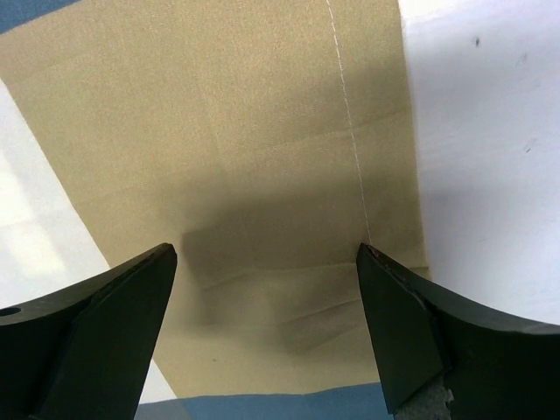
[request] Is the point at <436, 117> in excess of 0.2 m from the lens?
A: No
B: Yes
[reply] A: No
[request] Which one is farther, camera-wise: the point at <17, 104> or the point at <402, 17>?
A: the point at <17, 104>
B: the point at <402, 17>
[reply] A: the point at <17, 104>
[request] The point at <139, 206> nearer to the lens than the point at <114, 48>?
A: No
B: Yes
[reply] A: No
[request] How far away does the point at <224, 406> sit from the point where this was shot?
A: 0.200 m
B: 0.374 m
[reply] A: 0.200 m
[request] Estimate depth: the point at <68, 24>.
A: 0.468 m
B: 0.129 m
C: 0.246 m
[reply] B: 0.129 m
